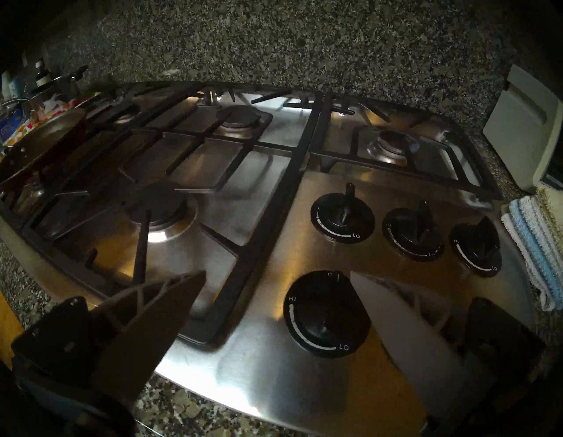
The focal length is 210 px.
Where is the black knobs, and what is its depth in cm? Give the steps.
Location: (325, 317)
Opposite edges: (304, 274), (345, 356)
Span in pixels = √((345 - 304)² + (356 - 274)²) = 92 px
Physical span ≈ 6.8 cm
Depth = focal length × physical span / span in pixels = 210 × 6.8 / 92 = 15.5 cm
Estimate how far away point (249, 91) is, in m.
0.434
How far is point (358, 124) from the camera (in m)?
0.344
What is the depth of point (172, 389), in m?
0.132
